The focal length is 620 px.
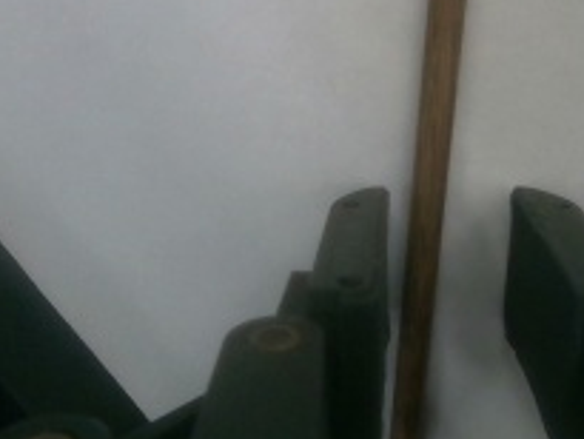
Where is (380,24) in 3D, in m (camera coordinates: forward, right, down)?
(0.108, 0.016, -0.035)

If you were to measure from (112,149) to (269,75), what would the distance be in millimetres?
32

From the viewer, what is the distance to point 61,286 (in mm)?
125

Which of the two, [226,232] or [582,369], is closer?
[582,369]

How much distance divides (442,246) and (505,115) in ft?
0.085

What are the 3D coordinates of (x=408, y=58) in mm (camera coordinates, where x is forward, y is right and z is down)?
(108, 21, -29)

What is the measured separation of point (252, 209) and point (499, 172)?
0.149ft

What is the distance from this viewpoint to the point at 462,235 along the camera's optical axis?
0.109 meters

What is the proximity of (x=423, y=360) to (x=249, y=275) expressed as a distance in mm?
36

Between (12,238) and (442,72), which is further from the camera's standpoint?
(12,238)

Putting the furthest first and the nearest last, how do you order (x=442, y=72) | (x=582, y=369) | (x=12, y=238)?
(x=12, y=238) → (x=442, y=72) → (x=582, y=369)

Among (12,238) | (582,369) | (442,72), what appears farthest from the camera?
(12,238)

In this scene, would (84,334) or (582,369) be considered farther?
(84,334)

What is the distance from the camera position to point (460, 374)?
0.364 ft

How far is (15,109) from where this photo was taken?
124 millimetres

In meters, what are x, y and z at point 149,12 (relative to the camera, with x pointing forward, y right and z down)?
(0.117, -0.025, -0.038)

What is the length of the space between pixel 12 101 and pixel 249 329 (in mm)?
79

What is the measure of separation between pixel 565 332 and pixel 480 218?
1.63 inches

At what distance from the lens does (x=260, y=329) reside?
0.232 ft

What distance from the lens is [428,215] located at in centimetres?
10.8

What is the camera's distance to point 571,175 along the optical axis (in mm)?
103

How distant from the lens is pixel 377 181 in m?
0.111

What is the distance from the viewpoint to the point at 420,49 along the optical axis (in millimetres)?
107
